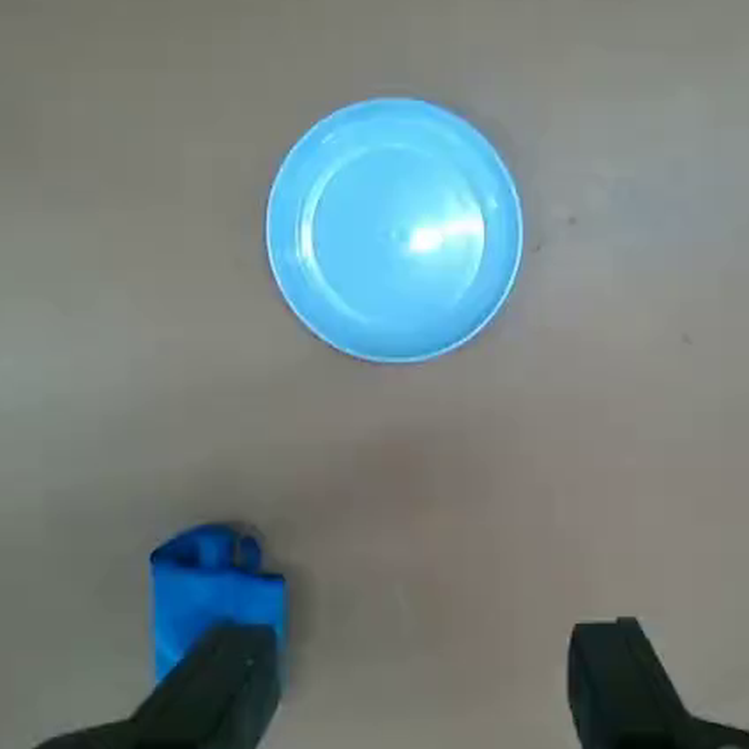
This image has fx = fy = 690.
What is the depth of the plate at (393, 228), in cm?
52.0
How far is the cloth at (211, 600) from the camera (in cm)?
55.9
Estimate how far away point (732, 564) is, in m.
0.607
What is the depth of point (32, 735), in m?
0.640
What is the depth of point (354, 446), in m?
0.584
